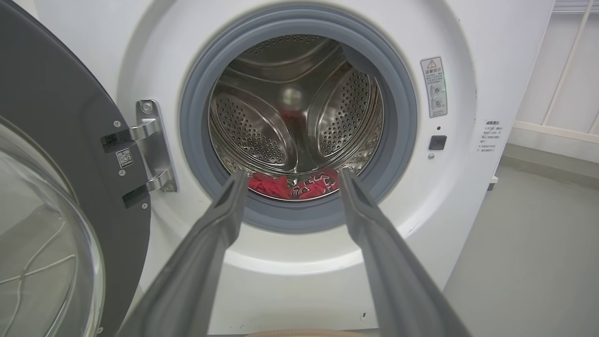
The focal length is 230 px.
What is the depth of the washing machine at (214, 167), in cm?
29.1
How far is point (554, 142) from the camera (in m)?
1.369
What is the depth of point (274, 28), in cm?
27.8
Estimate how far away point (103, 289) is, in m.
0.189
